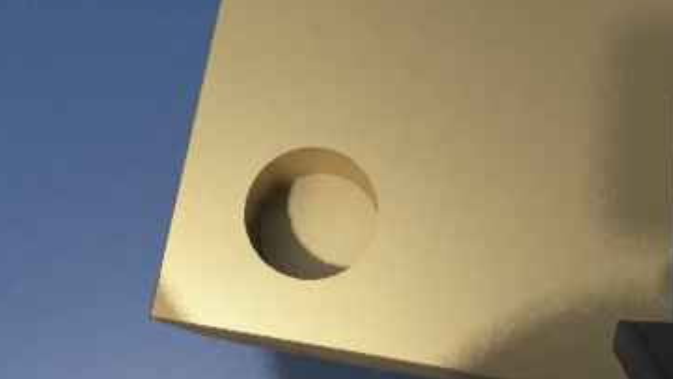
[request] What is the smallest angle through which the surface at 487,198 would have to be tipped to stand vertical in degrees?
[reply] 90 degrees
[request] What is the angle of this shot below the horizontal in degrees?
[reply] 75 degrees
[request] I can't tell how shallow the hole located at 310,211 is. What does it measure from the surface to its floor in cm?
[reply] 2.3 centimetres
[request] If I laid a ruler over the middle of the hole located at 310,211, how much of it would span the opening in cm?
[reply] 3.0 centimetres
